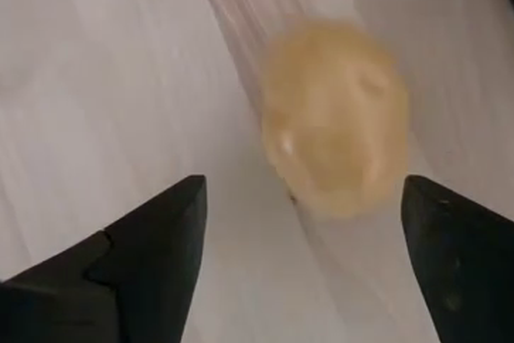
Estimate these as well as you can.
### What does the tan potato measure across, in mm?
43

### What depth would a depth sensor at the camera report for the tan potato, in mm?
133

